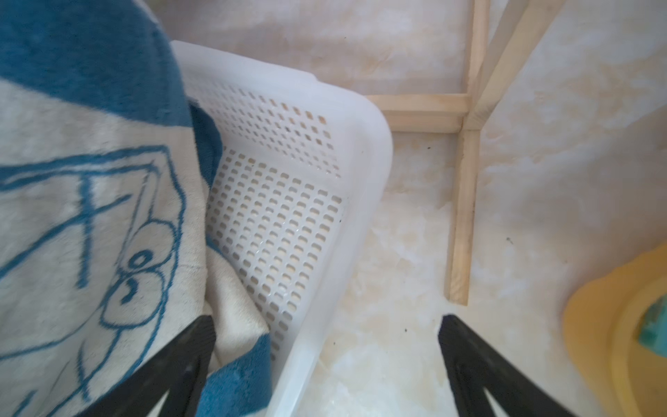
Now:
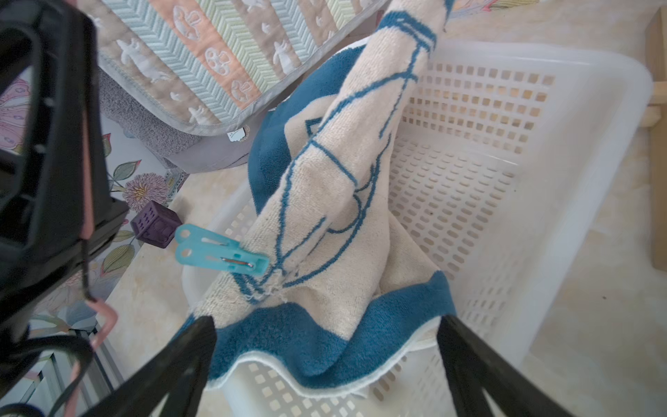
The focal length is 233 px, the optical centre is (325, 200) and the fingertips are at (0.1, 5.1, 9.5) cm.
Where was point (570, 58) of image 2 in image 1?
[327, 96]
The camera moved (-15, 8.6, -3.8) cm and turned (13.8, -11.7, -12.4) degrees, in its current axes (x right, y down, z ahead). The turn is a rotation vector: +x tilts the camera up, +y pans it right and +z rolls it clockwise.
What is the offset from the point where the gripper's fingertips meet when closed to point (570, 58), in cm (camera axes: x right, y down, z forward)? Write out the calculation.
Match in image 1: (327, 96)
Lens distortion: small
With the camera's turn undone = (327, 96) rotated by (-13.8, 11.7, 12.4) degrees = (389, 163)
Parallax in x = 389 − 570 = -181 px
Pixels from centre = 389 − 325 = 64 px
Depth = (focal length × move right − pixels from centre × move ahead) ÷ parallax = (233 × (-15) − 64 × (-3.8)) ÷ (-181) = (-3495 − (-243.2)) ÷ (-181) = -3251.8 ÷ (-181) = 18.0 cm
Right of the camera ≈ 19.0 cm
Down from the camera ≈ -10.2 cm
From the fingertips = (right, down, depth) − fingertips = (19.0, -10.2, 18.0) − (0.1, 5.1, 9.5) = (18.9, -15.3, 8.5) cm
Between the fingers? no
